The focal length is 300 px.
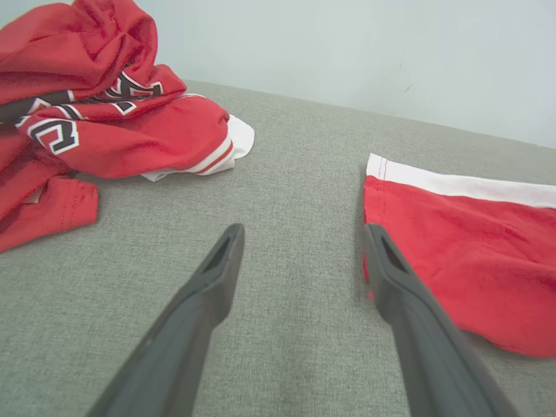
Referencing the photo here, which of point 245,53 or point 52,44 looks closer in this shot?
point 52,44

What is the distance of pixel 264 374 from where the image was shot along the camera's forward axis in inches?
6.26

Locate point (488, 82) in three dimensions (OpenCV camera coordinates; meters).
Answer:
(0.416, -0.251, 0.554)

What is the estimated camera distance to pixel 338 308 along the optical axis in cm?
18.3

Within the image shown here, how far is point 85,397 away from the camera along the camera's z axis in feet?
0.473

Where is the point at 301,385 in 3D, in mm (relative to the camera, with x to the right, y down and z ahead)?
(12, 93, 157)

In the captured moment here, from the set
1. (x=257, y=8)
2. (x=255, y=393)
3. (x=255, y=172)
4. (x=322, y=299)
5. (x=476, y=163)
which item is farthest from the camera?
(x=257, y=8)

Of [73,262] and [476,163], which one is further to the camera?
[476,163]

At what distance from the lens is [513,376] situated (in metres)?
0.167

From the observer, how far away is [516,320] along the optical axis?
17.1cm

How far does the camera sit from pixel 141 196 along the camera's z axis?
0.227 meters

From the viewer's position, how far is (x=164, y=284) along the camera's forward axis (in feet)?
0.601

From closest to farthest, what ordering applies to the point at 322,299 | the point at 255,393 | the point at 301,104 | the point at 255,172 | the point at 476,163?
the point at 255,393 → the point at 322,299 → the point at 255,172 → the point at 476,163 → the point at 301,104

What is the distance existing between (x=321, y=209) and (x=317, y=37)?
42.9cm

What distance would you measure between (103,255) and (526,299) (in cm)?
26.8

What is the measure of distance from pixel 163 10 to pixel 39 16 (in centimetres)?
40.6

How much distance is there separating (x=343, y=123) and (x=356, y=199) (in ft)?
0.491

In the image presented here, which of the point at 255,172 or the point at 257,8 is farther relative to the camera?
the point at 257,8

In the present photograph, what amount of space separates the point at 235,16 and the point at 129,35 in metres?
0.367

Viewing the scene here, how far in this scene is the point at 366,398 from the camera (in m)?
0.156

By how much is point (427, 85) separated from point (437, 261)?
0.497 m

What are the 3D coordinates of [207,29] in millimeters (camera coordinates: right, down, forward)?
(-127, -322, 534)

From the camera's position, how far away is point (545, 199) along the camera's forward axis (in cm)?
23.7
